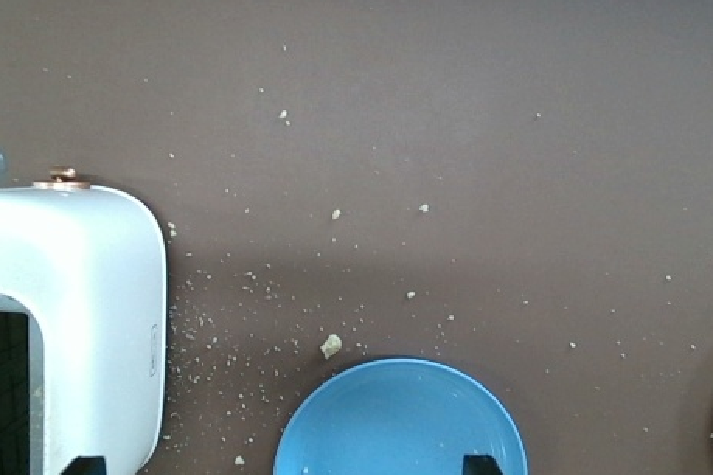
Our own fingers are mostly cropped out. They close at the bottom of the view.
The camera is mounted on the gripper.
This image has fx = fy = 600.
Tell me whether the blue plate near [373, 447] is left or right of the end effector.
right
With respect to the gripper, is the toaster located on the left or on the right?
left
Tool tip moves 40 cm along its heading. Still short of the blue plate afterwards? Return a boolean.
false
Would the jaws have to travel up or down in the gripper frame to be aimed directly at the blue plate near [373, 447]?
down
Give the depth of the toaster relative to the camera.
about 31.3 cm
